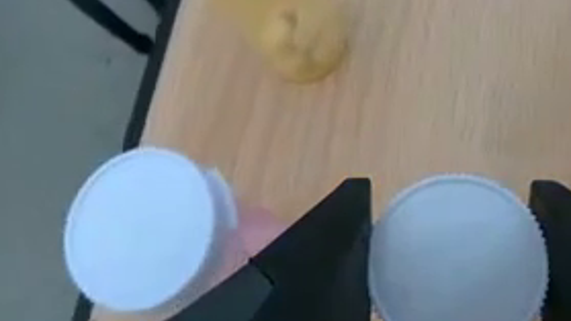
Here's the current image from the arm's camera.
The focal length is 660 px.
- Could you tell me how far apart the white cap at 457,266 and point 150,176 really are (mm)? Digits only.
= 50
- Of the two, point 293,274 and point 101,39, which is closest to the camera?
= point 293,274
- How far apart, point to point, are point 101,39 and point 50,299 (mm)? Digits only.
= 458
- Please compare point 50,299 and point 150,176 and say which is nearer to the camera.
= point 150,176
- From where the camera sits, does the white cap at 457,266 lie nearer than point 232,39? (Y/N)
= Y.
